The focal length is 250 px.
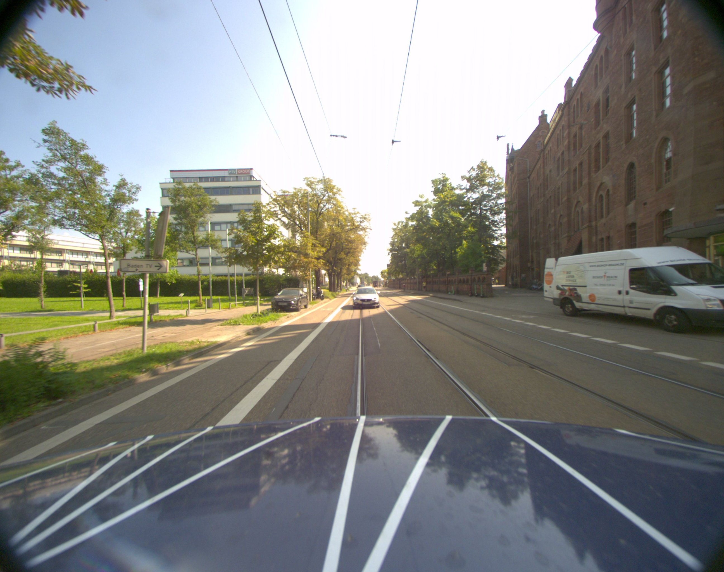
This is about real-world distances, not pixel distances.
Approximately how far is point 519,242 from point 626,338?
46.7 meters

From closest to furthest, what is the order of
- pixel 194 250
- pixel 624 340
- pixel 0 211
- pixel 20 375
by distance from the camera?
pixel 20 375 < pixel 624 340 < pixel 0 211 < pixel 194 250

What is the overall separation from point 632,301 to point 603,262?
1719mm

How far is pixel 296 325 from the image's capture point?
1108cm

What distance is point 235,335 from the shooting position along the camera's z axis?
909 cm

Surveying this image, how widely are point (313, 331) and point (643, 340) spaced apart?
970 centimetres

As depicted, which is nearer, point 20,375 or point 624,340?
point 20,375

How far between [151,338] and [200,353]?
143 inches

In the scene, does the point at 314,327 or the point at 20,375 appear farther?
the point at 314,327

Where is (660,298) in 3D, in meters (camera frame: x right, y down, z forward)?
(8.45, 0.27, 7.24)

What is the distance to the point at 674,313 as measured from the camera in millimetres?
6916

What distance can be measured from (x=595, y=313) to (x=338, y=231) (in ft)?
75.9

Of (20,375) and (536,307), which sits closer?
(20,375)

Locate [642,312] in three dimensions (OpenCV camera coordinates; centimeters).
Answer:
(846, 71, 772)

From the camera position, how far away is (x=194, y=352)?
6.90 meters

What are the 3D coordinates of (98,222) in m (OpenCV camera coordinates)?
(-11.62, -2.89, 11.14)

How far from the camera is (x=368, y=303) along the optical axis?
15992 millimetres

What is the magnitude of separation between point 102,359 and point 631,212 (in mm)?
26067

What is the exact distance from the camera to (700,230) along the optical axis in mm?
8466

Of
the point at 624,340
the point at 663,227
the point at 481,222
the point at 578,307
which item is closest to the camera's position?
the point at 624,340

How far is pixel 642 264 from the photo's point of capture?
25.5ft

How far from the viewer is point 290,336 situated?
884 cm

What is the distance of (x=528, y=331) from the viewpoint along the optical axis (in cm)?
837
